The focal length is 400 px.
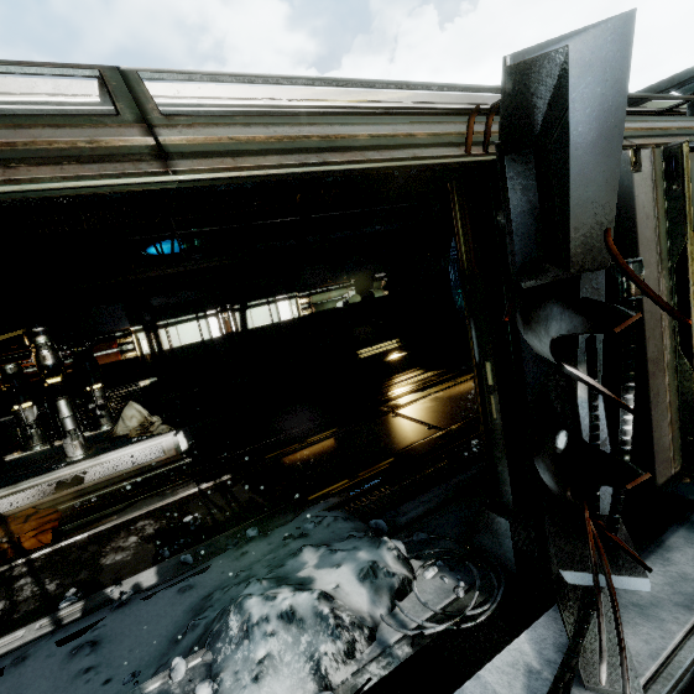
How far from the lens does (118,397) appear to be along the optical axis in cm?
856

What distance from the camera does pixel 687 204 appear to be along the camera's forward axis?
311 cm

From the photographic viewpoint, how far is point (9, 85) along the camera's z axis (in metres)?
3.40

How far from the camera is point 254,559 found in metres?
3.93

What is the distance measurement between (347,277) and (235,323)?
3.52 m

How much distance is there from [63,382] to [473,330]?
726 cm

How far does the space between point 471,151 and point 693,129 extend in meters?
3.32

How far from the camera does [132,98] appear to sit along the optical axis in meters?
1.95

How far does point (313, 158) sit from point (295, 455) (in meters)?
5.29

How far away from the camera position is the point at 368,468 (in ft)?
18.0

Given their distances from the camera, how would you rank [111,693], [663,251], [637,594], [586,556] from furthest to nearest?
[663,251] > [111,693] > [637,594] > [586,556]

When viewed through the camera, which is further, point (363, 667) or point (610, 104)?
point (363, 667)

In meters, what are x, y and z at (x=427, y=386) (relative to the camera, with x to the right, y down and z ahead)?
(1.72, 0.85, 8.63)

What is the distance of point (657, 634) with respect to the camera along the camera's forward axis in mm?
2233

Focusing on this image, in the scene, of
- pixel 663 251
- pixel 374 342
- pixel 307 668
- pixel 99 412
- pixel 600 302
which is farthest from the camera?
pixel 374 342

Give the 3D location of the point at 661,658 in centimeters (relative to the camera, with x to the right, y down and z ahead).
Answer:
(161, 160, 211)

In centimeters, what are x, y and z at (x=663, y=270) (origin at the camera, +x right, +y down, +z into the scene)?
(251, -61, 324)

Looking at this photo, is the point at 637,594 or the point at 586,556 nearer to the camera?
the point at 586,556

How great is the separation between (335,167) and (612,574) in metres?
2.04

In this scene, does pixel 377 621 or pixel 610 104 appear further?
pixel 377 621

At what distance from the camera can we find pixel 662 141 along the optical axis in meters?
3.51

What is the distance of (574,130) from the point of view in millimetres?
1180

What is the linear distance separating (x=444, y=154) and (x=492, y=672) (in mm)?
2885
